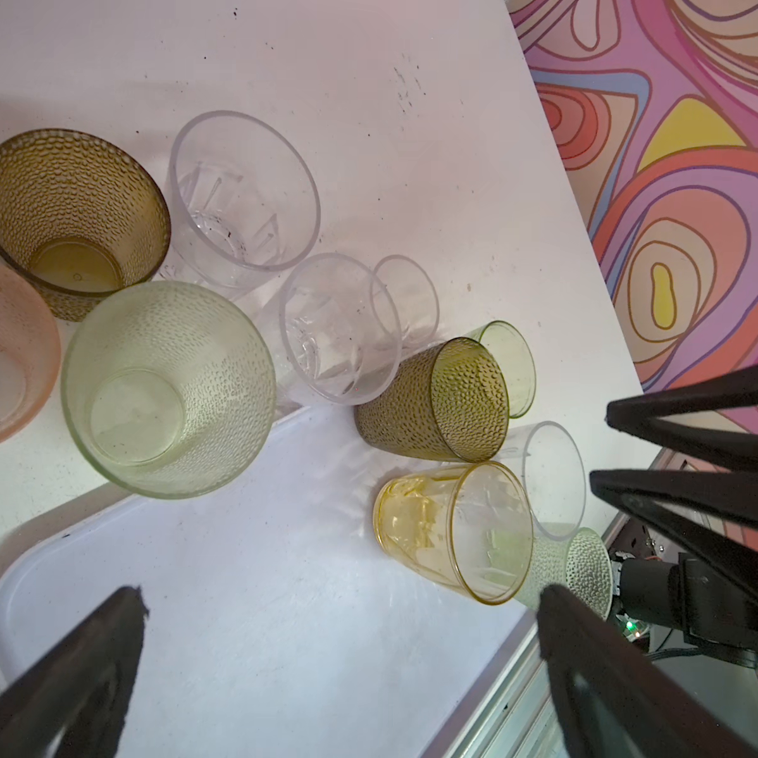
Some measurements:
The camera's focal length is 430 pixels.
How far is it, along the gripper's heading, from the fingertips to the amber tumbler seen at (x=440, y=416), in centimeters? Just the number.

16.1

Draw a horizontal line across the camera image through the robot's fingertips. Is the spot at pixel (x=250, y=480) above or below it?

above

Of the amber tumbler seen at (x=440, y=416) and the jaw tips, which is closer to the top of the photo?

the amber tumbler seen at (x=440, y=416)

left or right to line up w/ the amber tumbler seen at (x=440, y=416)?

right

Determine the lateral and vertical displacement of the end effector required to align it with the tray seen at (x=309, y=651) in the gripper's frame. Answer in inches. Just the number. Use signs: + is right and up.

-0.7, -7.8

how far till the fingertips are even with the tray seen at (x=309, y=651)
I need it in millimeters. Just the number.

117

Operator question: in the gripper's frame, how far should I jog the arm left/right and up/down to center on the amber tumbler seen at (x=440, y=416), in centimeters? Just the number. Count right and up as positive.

6.5, -5.3

